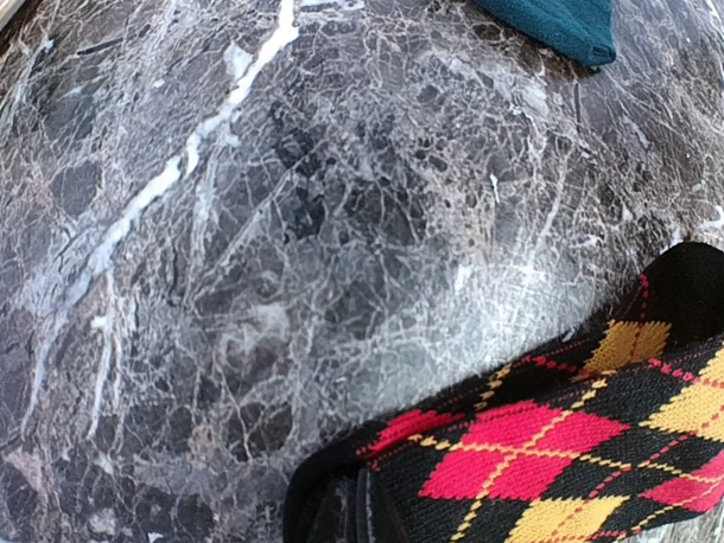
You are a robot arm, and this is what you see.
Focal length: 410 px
Question: How far is pixel x=514, y=410 from me, looking through this camera? Measure in cm. A rough figure will do. Digits only.
Answer: 9

Question: Which is the more distant of pixel x=622, y=139 and pixel x=183, y=411?
Answer: pixel x=622, y=139

Question: Give me the direct distance from pixel x=183, y=411 to pixel x=622, y=139. Measure in cm. A rough figure will do. Digits only.
Answer: 17

Question: What's the spatial distance between pixel x=17, y=402 and pixel x=152, y=280? Measure in cm. A rough figure will do. Digits only.
Answer: 6

